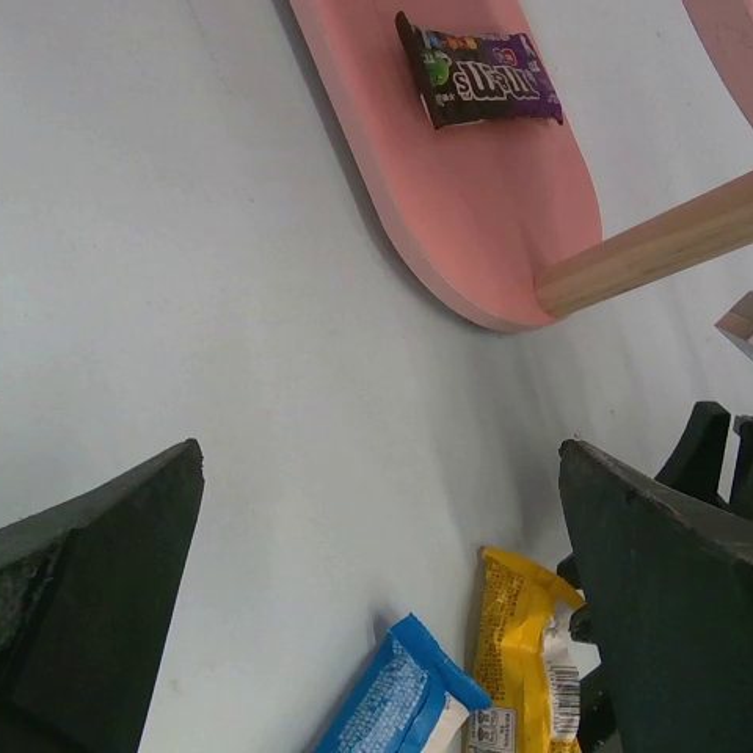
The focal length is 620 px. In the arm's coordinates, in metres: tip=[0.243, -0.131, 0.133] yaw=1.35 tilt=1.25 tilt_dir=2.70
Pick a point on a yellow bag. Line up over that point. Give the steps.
Yellow bag: at (524, 667)
Spot straight below the gripper: (214, 500)
Offset right in the picture: about 0.146 m
Offset up in the picture: about -0.072 m
Picture right, in the arm's axes = (cos(yaw), sin(yaw)) = (cos(1.35), sin(1.35)) = (0.219, 0.976)
Picture up, in the arm's axes = (-sin(yaw), cos(yaw)) = (-0.976, 0.219)
Move = offset right * picture right + offset up * picture up = 0.146 * (0.219, 0.976) + (-0.072) * (-0.976, 0.219) = (0.102, 0.127) m
New position = tip + move = (0.243, -0.131) + (0.102, 0.127) = (0.345, -0.004) m
Length of the move = sqrt(0.102^2 + 0.127^2) = 0.163 m
Lined up before moving (within 0.02 m)? 0.163 >= 0.02, so no
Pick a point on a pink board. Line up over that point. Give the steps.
Pink board: at (485, 203)
Spot straight below the gripper: (214, 500)
Offset right in the picture: about 0.129 m
Offset up in the picture: about 0.167 m
Picture right, in the arm's axes = (cos(yaw), sin(yaw)) = (cos(1.35), sin(1.35)) = (0.219, 0.976)
Picture up, in the arm's axes = (-sin(yaw), cos(yaw)) = (-0.976, 0.219)
Move = offset right * picture right + offset up * picture up = 0.129 * (0.219, 0.976) + 0.167 * (-0.976, 0.219) = (-0.135, 0.162) m
New position = tip + move = (0.243, -0.131) + (-0.135, 0.162) = (0.108, 0.031) m
Length of the move = sqrt((-0.135)^2 + 0.162^2) = 0.211 m
Lined up before moving (within 0.02 m)? 0.211 >= 0.02, so no
